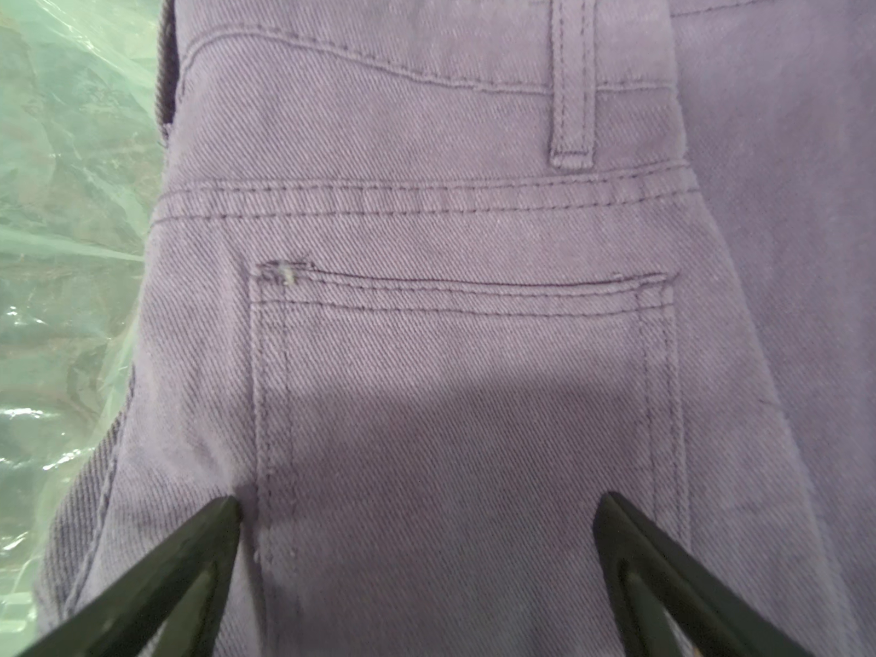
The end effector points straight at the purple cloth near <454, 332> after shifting 11 millimetres to the right and 35 millimetres up.
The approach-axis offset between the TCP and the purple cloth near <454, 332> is 35 millimetres.
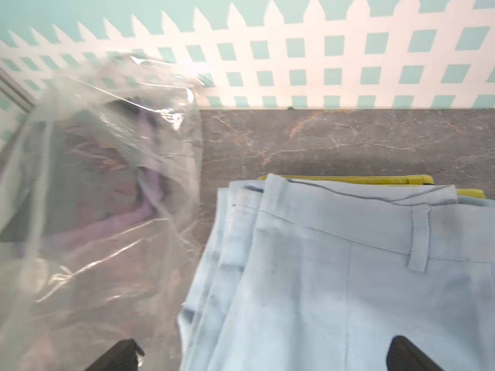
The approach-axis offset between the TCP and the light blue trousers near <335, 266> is 119 millimetres.
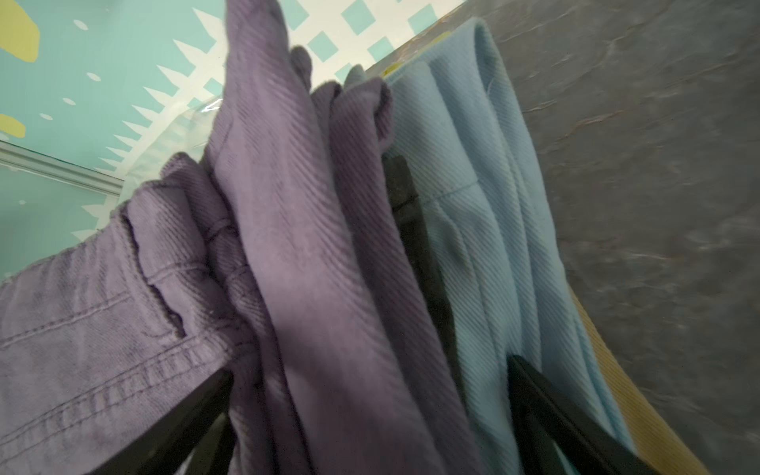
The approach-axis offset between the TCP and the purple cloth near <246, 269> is 20 millimetres.
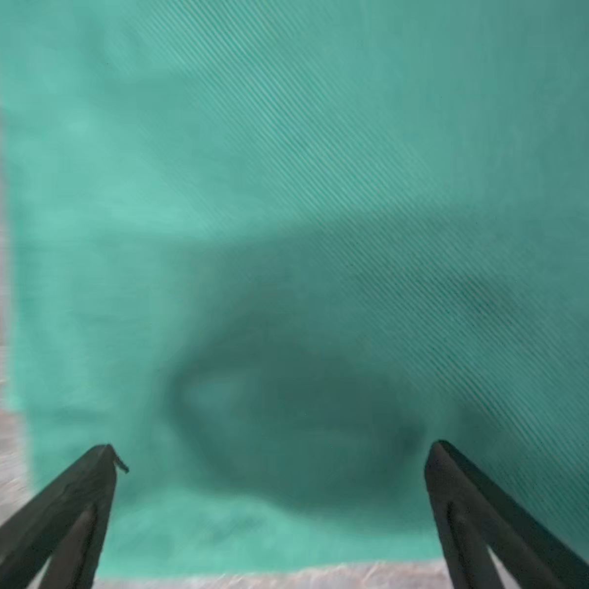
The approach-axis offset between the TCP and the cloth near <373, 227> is 39 millimetres.
